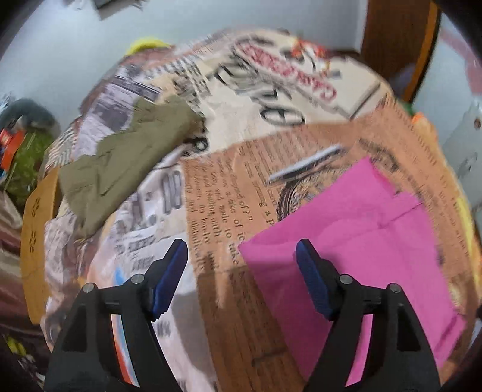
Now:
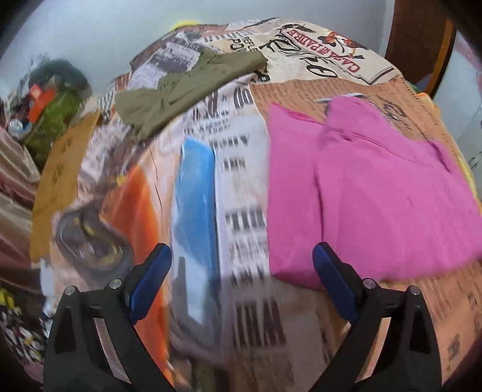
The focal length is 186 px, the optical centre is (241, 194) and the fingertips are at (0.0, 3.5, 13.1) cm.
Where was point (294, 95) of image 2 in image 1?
[240, 170]
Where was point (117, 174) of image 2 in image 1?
[76, 273]
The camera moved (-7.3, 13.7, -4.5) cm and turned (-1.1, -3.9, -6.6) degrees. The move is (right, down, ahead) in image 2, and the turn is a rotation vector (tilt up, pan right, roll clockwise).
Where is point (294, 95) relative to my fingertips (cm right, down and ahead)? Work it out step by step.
In image 1: (240, 170)
Lens distortion: too large to triangulate
Depth by eye ≈ 27.6 cm
Right of the camera ≈ 9.0 cm
Down from the camera ≈ -16.9 cm
From the fingertips = (right, down, depth) - fingertips = (9.0, -16.9, 27.6) - (0.0, 3.5, 13.1) = (9.0, -20.4, 14.5) cm
Would the fingertips close on that exact spot? no
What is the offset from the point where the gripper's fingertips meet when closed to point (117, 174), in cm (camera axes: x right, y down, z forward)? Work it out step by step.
In image 1: (76, 273)
Lens distortion: too large to triangulate
Depth by eye ≈ 26.6 cm
Right of the camera ≈ -21.4 cm
Down from the camera ≈ -3.4 cm
From the fingertips = (right, down, depth) - fingertips = (-21.4, -3.4, 26.6) - (0.0, 3.5, 13.1) = (-21.4, -6.9, 13.5) cm
Would the fingertips close on that exact spot? no
